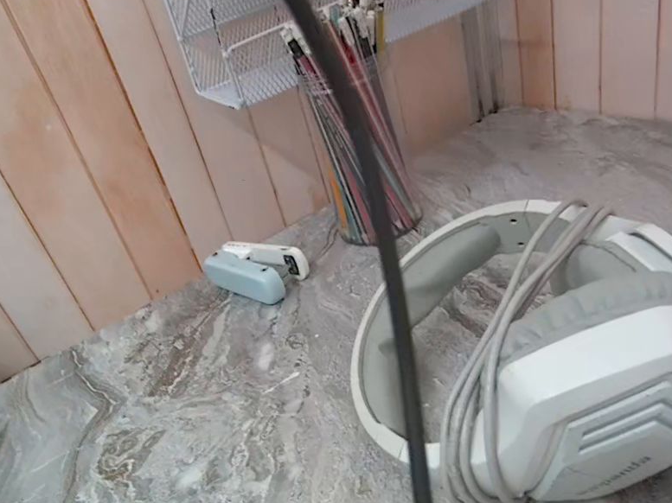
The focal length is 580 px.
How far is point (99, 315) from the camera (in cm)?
65.7
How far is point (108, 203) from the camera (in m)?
0.62
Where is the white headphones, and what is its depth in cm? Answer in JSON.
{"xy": [628, 382], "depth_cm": 20.8}
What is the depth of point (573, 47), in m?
0.69
